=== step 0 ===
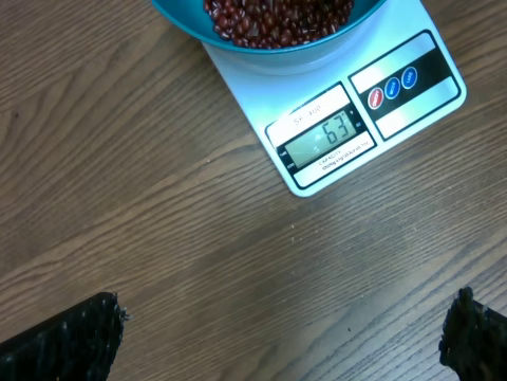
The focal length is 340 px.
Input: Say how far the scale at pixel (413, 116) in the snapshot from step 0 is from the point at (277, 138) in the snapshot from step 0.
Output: 103 mm.
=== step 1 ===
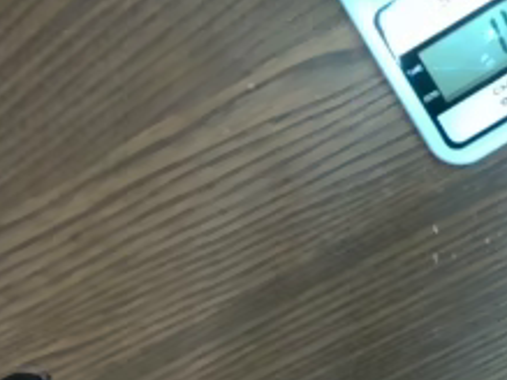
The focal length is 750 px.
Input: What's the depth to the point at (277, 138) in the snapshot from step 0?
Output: 260 mm.
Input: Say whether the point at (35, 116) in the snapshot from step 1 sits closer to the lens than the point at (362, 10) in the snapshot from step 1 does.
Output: No.
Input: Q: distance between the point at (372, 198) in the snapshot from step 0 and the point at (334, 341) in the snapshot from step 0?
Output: 121 mm.
